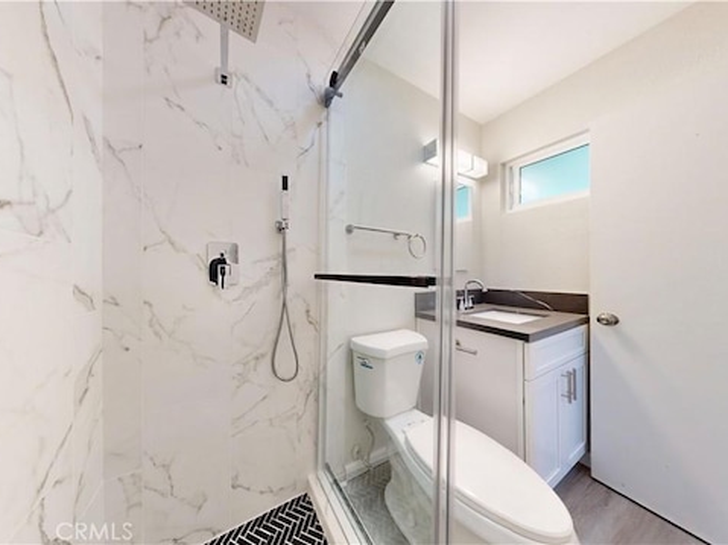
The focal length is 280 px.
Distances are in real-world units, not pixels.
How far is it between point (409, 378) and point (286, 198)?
2.88 ft

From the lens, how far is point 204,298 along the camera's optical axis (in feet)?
3.12

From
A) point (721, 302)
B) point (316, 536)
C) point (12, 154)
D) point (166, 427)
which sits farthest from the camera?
point (721, 302)

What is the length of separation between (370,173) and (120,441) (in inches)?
53.0

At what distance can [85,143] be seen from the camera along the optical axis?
0.64m

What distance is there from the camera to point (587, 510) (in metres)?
1.50

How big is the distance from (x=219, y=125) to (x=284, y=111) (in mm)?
306

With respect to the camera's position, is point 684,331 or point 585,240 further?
point 585,240

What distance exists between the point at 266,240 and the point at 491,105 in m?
2.09

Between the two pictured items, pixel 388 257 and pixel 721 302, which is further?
pixel 721 302

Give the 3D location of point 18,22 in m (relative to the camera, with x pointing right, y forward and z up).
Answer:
(-0.65, 0.41, 0.47)

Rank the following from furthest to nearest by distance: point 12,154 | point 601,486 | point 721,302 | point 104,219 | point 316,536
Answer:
point 601,486 > point 721,302 > point 316,536 > point 104,219 > point 12,154

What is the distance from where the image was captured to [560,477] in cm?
160

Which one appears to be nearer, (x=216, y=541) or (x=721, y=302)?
(x=216, y=541)

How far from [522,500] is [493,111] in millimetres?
2438

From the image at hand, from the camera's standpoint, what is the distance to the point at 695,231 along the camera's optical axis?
1433mm

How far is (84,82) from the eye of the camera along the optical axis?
64 cm

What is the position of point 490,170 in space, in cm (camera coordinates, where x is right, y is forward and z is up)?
(93, 244, 81)

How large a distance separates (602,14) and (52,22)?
2271 mm

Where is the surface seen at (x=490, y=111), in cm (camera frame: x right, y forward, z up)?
(90, 236, 124)

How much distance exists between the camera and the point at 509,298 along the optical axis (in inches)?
89.9

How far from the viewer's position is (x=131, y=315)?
0.80m

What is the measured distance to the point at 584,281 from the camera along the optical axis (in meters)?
1.93
